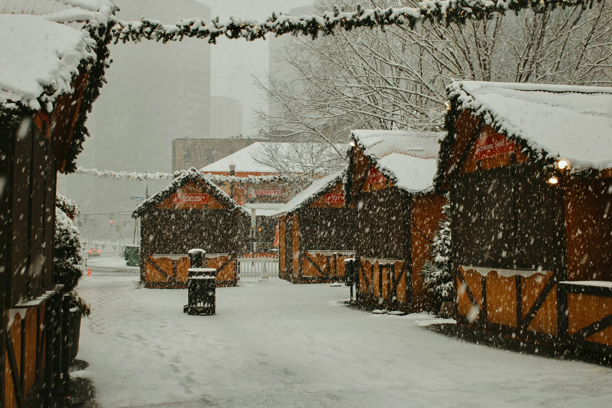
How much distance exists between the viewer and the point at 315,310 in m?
13.8

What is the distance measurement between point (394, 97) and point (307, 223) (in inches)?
266

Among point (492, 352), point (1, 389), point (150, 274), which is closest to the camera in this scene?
point (1, 389)

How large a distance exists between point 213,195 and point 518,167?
13674 mm

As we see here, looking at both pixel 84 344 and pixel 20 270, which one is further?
pixel 84 344

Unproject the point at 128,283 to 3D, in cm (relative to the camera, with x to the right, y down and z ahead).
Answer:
(-739, 332, 2252)

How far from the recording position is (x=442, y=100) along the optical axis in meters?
17.0

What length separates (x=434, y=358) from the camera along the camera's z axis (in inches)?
320

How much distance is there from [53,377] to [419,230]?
30.3ft

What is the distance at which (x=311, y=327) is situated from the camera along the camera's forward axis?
1101 centimetres

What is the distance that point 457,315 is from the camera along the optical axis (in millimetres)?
10997

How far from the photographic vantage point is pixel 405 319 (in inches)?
479

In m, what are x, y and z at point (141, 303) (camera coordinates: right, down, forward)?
(-4.70, 2.85, 15.38)

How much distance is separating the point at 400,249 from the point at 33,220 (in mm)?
9542

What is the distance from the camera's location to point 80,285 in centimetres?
2108

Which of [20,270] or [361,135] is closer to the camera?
[20,270]

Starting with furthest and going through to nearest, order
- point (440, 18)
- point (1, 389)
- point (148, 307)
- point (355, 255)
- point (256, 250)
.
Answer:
1. point (256, 250)
2. point (355, 255)
3. point (148, 307)
4. point (440, 18)
5. point (1, 389)

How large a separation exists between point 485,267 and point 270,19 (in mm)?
6101

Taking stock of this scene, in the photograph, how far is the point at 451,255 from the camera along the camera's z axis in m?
11.5

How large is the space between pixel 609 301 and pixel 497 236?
242 cm

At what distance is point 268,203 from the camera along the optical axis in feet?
136

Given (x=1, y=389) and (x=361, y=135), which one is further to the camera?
(x=361, y=135)

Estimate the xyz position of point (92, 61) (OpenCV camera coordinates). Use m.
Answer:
(-2.01, -1.35, 5.10)
